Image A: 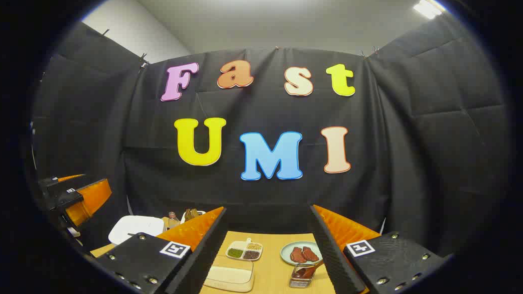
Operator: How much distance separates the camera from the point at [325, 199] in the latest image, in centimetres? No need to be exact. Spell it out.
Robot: Eighty-six centimetres
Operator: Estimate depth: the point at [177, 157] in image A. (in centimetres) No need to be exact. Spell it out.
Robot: Ninety-one centimetres
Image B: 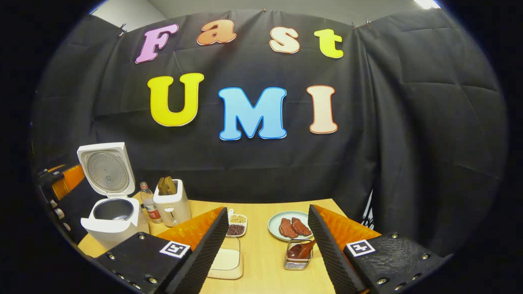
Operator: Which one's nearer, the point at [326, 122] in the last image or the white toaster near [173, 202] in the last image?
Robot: The white toaster near [173, 202] in the last image
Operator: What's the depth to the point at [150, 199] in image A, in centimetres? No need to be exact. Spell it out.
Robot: Eighty-seven centimetres
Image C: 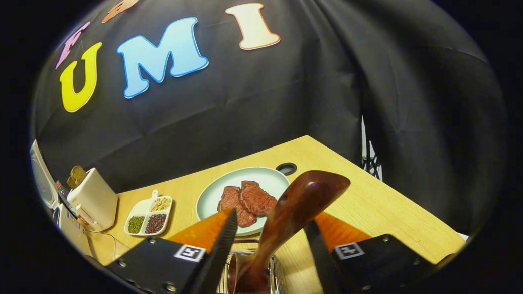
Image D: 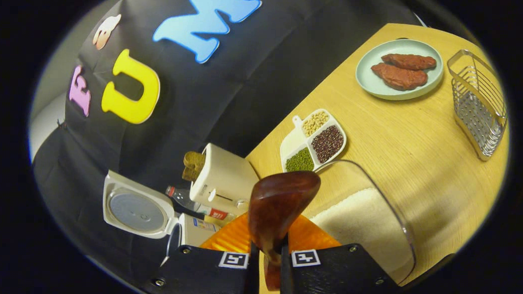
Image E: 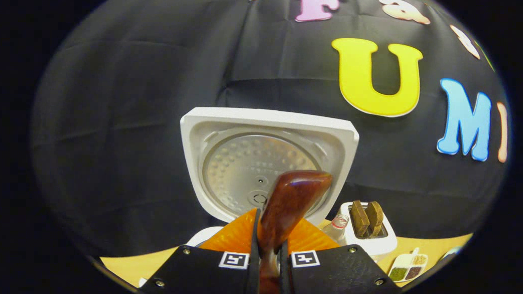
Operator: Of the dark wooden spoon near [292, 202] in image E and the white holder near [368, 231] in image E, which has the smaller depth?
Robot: The dark wooden spoon
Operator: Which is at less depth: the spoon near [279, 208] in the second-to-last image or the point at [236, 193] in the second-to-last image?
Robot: The spoon near [279, 208] in the second-to-last image
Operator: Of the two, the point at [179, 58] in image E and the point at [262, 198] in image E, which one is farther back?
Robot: The point at [179, 58] in image E
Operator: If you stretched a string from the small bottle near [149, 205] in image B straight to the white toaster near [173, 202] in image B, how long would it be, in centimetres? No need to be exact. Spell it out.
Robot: Thirteen centimetres
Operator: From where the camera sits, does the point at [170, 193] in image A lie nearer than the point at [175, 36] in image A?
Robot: Yes
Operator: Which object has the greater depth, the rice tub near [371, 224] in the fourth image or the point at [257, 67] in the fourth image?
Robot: The point at [257, 67] in the fourth image
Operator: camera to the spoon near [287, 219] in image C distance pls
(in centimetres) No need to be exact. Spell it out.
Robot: Nine centimetres
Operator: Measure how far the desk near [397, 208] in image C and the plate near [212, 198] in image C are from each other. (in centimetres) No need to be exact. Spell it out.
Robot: Thirty-eight centimetres
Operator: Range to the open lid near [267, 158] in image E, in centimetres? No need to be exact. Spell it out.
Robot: Twenty centimetres
